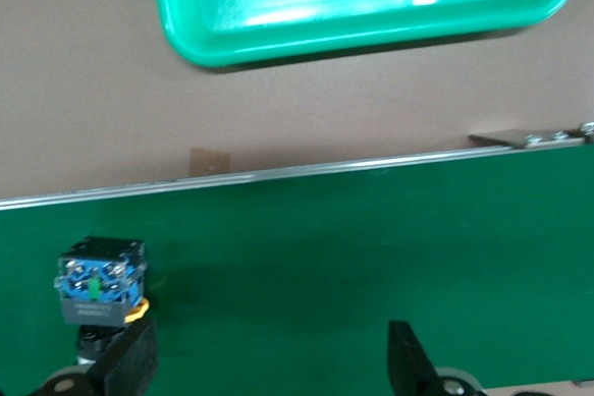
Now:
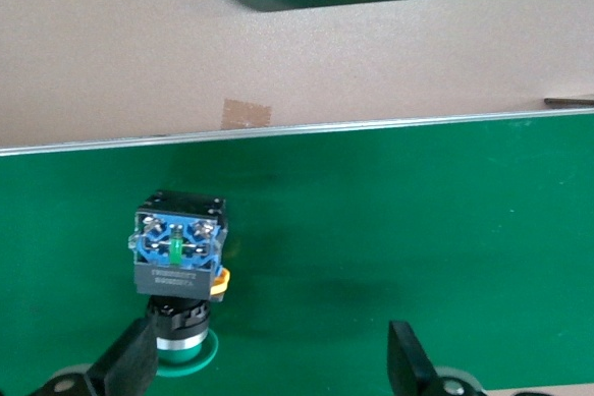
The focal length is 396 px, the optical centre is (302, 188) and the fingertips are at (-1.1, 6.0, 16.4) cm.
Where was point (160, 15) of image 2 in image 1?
[133, 80]
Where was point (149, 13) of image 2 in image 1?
[123, 79]
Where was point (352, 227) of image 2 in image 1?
[288, 257]
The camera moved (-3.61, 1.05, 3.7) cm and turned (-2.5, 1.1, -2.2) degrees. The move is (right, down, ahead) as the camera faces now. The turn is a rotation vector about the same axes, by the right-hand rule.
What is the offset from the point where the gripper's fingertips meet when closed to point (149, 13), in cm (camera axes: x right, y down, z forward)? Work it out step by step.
Same point in image 1: (123, 79)
Lens distortion: small
With the camera's turn undone = (123, 79) rotated by (2.5, -1.1, 2.2) degrees = (116, 52)
Disparity in y = 52 - 13 = 39 px
Pixels from centre = 52 - 188 = -136 px
Depth = (focal length * move down - pixels from centre * move ahead) / disparity = (396 * 1.05 - (-136) * 3.7) / 39 = (415.8 - (-503.2)) / 39 = 919 / 39 = 23.6 cm
Right of the camera = (x - centre x) * depth / focal length = (149 - 302) * 23.6 / 396 = -9.1 cm
Down from the camera = (y - centre y) * depth / focal length = (13 - 188) * 23.6 / 396 = -10.4 cm
Offset = (right, down, depth) - fingertips = (-9.1, -10.4, 23.6) - (-1.1, 6.0, 16.4) = (-8.0, -16.4, 7.2) cm
Between the fingers? no
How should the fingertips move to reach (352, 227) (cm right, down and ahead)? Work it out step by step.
Same point in image 1: (288, 257)
Lens distortion: small
With the camera's turn undone = (288, 257) rotated by (2.5, -1.1, 2.2) degrees = (278, 239)
Disparity in x = 278 - 352 = -74 px
Pixels from centre = 278 - 302 = -24 px
Depth = (focal length * move right - pixels from centre * move ahead) / disparity = (396 * (-3.61) - (-24) * 3.7) / (-74) = (-1429.56 - (-88.8)) / (-74) = -1340.76 / (-74) = 18.1 cm
Right of the camera = (x - centre x) * depth / focal length = (352 - 302) * 18.1 / 396 = 2.3 cm
Down from the camera = (y - centre y) * depth / focal length = (227 - 188) * 18.1 / 396 = 1.8 cm
Offset = (right, down, depth) - fingertips = (2.3, 1.8, 18.1) - (-1.1, 6.0, 16.4) = (3.4, -4.2, 1.7) cm
Between the fingers? no
